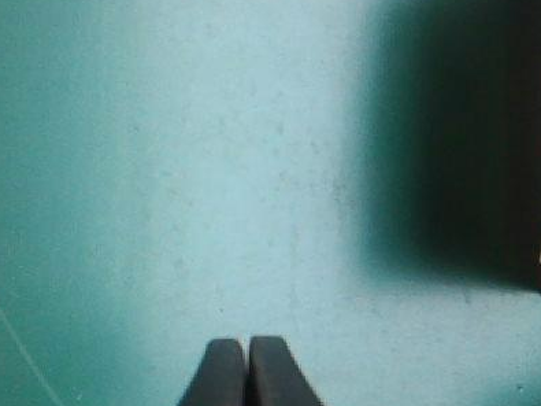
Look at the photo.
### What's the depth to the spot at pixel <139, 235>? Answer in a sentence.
I'd estimate 27.3 cm.

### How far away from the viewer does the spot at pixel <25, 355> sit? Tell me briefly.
Estimated at 25.3 cm.

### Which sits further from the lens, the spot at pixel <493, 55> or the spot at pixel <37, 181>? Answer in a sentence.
I'd go with the spot at pixel <493, 55>.

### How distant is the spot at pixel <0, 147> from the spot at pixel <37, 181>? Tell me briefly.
Just about 1.9 cm.

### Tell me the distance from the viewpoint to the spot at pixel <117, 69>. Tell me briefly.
Maybe 28.2 cm.

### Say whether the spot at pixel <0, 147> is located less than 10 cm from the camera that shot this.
no

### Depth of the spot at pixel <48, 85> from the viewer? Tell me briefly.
Approximately 27.3 cm.

